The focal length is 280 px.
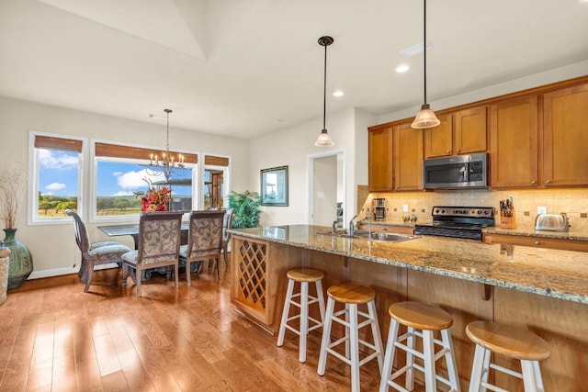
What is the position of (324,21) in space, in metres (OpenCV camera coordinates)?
(0.25, -1.40, 2.22)

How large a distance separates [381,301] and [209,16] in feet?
9.72

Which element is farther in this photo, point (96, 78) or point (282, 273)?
point (96, 78)

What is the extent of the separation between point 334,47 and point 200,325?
2.89 meters

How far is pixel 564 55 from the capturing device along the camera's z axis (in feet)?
8.87

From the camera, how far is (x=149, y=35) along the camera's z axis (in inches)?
96.3

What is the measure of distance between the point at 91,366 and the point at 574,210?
4.60 meters

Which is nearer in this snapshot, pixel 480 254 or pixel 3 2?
pixel 480 254

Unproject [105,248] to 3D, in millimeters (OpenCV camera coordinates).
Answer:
(-2520, 699, 3699)

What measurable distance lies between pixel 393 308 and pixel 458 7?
86.1 inches

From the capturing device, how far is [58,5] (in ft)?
6.83

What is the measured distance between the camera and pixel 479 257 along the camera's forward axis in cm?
152

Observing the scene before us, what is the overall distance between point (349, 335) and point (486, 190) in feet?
9.25

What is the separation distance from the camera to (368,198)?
455 cm

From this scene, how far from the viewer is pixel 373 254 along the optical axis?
1.57 meters

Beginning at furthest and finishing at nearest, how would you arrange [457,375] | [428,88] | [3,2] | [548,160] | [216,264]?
[216,264] > [428,88] > [548,160] > [3,2] > [457,375]

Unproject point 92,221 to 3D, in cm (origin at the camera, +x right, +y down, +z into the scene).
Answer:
(-325, 41, 447)

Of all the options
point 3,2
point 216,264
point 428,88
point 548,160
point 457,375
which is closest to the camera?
point 457,375

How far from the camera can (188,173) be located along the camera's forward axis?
5629 mm

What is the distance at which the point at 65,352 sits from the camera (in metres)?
2.13

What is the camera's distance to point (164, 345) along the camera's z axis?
2.24 m

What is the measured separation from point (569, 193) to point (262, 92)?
367 cm

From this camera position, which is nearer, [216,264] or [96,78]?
[96,78]
